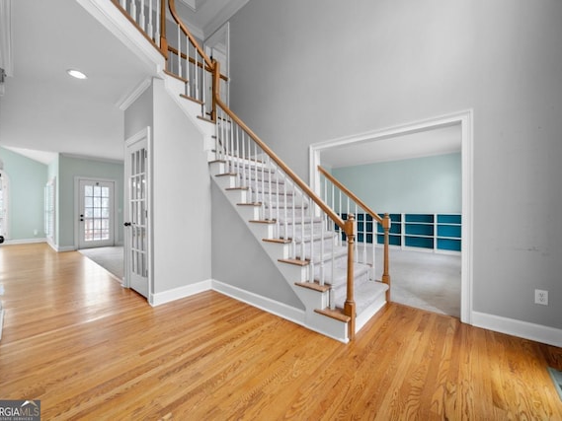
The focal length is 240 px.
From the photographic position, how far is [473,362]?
64.1 inches

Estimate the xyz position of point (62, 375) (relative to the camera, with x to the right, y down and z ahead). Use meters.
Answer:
(-1.44, 1.09, 1.65)

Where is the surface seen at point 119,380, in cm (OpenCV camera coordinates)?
(-104, 110, 159)

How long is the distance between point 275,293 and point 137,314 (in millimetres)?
1455

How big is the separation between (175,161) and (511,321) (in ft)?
12.4

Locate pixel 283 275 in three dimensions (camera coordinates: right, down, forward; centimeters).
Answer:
(4, 65, 235)

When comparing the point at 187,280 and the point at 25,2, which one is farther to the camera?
the point at 187,280

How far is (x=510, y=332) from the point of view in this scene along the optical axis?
1956mm

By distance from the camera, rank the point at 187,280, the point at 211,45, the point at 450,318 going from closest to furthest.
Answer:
the point at 450,318
the point at 187,280
the point at 211,45

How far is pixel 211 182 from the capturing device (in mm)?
3320

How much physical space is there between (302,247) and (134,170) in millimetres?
2592

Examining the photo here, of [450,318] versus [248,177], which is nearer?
[450,318]

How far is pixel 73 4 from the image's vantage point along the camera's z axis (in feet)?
6.06

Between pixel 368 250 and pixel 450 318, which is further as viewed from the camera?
pixel 368 250

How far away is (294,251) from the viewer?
235 centimetres

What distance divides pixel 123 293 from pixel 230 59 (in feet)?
14.4

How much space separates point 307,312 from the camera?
2.19m

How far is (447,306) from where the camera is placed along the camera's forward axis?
2.57 m

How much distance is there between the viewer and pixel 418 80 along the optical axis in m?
2.42

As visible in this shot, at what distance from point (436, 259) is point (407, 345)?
415 cm

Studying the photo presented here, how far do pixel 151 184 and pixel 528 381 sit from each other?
12.0 ft

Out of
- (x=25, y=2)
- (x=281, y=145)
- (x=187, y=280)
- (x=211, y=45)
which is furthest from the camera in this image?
(x=211, y=45)

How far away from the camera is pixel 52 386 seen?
154 cm
